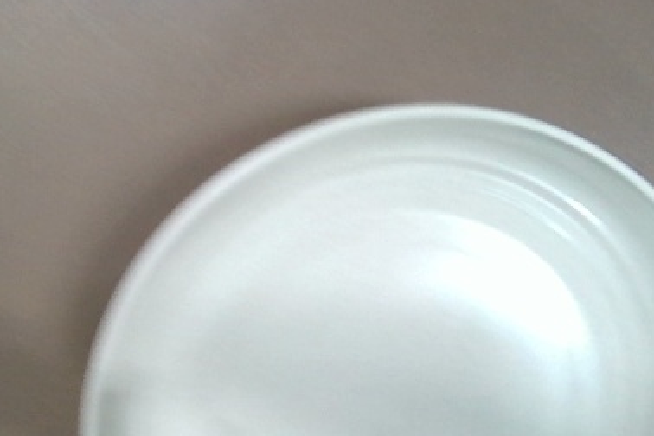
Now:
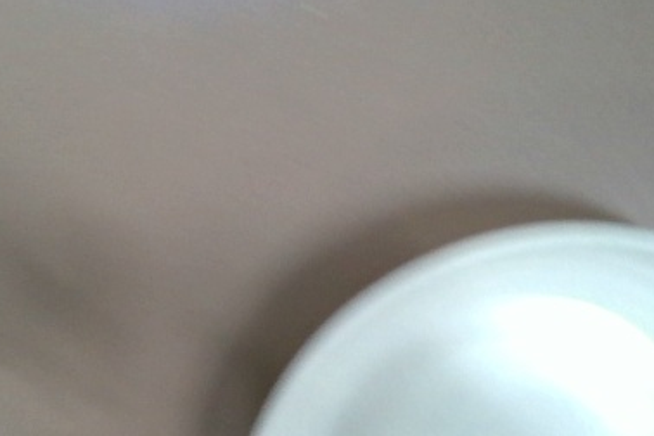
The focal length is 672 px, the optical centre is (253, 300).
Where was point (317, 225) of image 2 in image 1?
[108, 201]
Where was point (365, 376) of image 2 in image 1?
[203, 341]
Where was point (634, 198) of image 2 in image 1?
[427, 82]
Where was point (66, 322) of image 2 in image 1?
out of view
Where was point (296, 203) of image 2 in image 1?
[80, 184]
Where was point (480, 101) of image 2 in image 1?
[228, 30]
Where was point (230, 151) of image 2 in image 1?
out of view
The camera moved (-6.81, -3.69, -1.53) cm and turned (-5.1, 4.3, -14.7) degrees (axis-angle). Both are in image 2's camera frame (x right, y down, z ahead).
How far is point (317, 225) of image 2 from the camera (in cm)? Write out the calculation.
Match in image 1: (108, 201)
Lens distortion: small
With the camera's turn undone = (108, 201) rotated by (5.1, -4.3, 14.7) degrees = (90, 95)
Parallax in x = 90 - 317 = -227 px
Pixels from centre = 90 - 253 = -163 px
Depth = (focal length * move right - pixels from centre * move ahead) / parallax = (672 * (-6.81) - (-163) * (-1.53)) / (-227) = (-4576.32 - 249.39) / (-227) = -4825.71 / (-227) = 21.3 cm
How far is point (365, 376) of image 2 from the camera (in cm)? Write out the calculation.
Match in image 1: (203, 341)
Lens distortion: small
With the camera's turn undone = (203, 341) rotated by (5.1, -4.3, 14.7) degrees = (151, 261)
Parallax in x = 151 - 365 = -214 px
Pixels from centre = 151 - 253 = -102 px
Depth = (focal length * move right - pixels from centre * move ahead) / parallax = (672 * (-6.81) - (-102) * (-1.53)) / (-214) = (-4576.32 - 156.06) / (-214) = -4732.38 / (-214) = 22.1 cm
